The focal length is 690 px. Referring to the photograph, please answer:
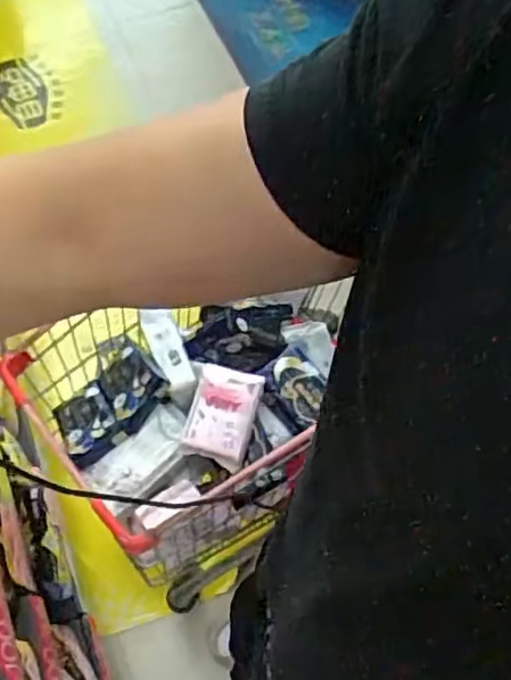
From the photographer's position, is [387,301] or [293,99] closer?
[293,99]

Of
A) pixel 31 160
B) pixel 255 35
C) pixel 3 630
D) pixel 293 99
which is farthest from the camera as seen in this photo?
pixel 255 35

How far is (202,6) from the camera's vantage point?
243.2cm

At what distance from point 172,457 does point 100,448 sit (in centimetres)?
10.6

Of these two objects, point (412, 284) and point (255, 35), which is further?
point (255, 35)

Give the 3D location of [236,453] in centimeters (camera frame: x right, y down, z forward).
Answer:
(-2.8, 15.8, 92.1)

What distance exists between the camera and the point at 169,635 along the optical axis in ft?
4.591

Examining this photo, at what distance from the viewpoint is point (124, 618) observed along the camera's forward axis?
1350 mm

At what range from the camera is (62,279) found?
1.219 ft

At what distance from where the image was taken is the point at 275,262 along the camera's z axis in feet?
1.221

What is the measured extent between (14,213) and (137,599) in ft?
4.014

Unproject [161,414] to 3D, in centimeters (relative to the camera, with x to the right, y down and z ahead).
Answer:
(-13.9, 11.3, 98.7)

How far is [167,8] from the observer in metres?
2.417

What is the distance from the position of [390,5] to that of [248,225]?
115 millimetres

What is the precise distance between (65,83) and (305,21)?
75.8 cm

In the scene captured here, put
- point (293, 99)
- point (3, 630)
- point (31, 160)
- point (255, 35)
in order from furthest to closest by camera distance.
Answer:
1. point (255, 35)
2. point (3, 630)
3. point (31, 160)
4. point (293, 99)

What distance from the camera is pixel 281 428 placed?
101.1 cm

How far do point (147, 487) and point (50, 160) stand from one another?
26.37 inches

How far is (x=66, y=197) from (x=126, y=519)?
69.0 cm

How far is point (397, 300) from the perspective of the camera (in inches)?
14.37

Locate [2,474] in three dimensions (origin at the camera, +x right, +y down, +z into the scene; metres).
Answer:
(-0.432, 0.232, 1.120)

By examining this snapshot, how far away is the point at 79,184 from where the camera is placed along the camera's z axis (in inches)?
13.82
